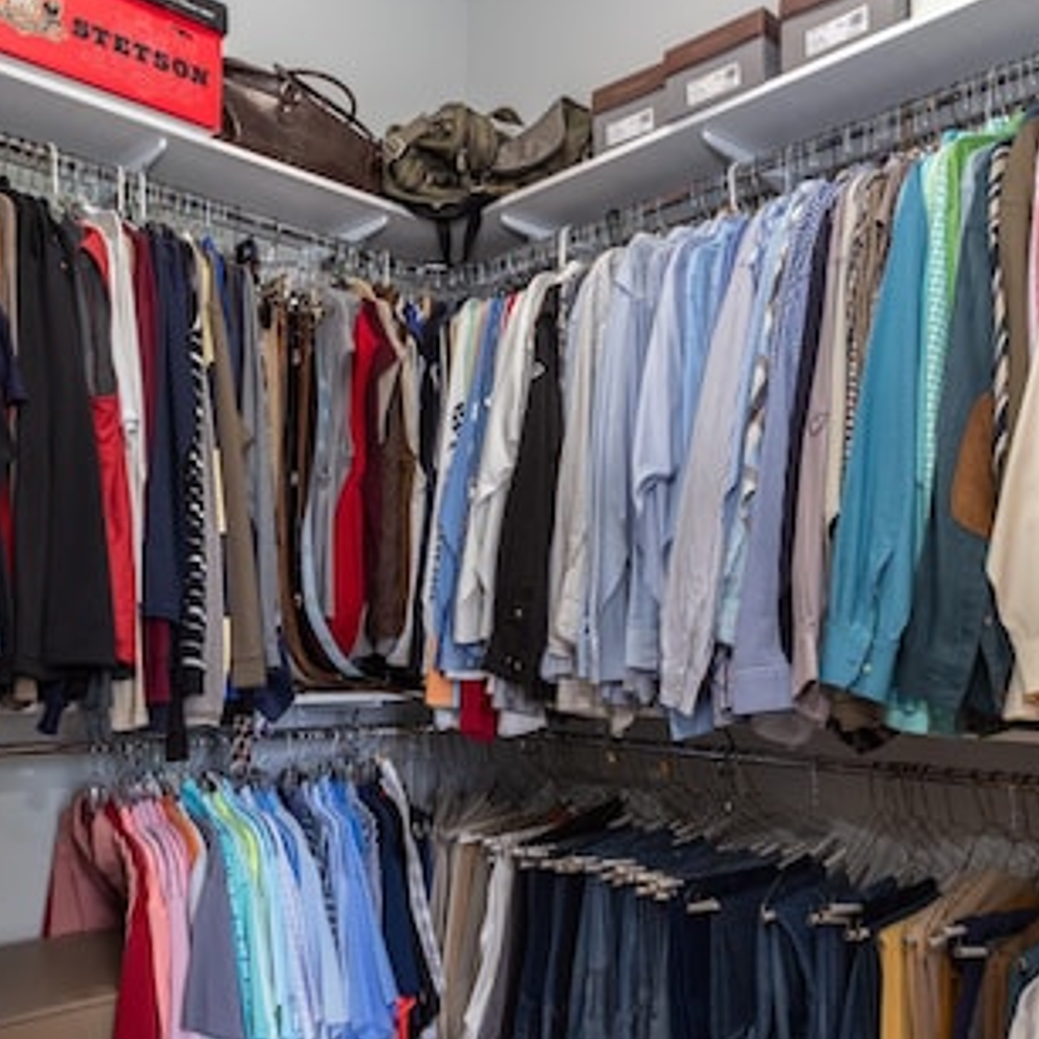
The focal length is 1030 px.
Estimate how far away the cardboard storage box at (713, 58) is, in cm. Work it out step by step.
Endpoints: (664, 89), (777, 36)
Real size ≈ 23.5 cm
Apparent size = √((777 − 664)² + (89 − 36)²) = 125 px
Distance = focal length × real size / apparent size = 1030 × 23.5 / 125 = 193.6 cm
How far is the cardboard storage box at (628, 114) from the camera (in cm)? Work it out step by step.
Endpoints: (663, 65), (596, 153)
Real size ≈ 22.8 cm
Apparent size = √((663 − 596)² + (153 − 65)²) = 111 px
Distance = focal length × real size / apparent size = 1030 × 22.8 / 111 = 211.6 cm
